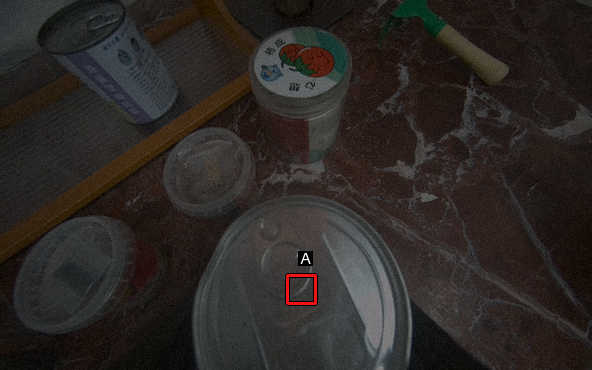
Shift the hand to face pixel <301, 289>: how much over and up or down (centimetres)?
right by 0.2 centimeters, up by 2.1 centimeters
